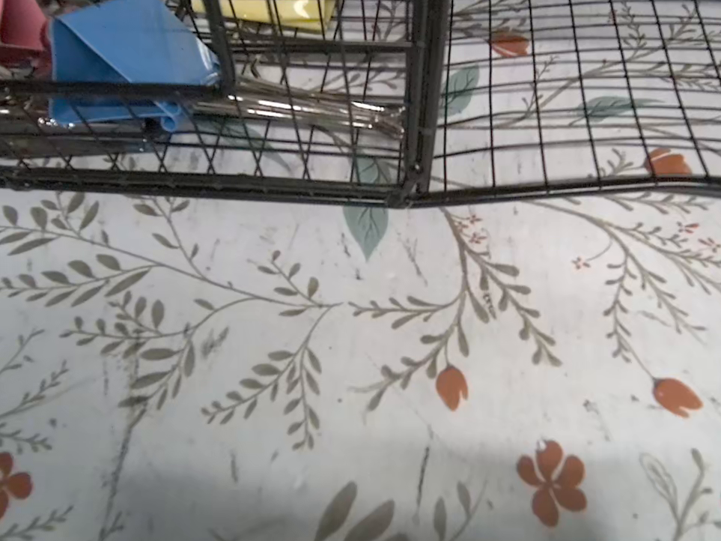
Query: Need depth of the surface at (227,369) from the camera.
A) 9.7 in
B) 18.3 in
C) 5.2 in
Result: C) 5.2 in
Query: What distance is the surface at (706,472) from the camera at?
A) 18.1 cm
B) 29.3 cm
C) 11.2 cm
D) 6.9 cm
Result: C) 11.2 cm
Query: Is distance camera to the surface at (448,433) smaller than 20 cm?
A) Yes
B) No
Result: A) Yes
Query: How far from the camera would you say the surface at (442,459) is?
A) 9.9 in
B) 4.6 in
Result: B) 4.6 in
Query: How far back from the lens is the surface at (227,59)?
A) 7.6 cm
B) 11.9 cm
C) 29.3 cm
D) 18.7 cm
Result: B) 11.9 cm
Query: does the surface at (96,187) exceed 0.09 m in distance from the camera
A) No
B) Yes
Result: B) Yes
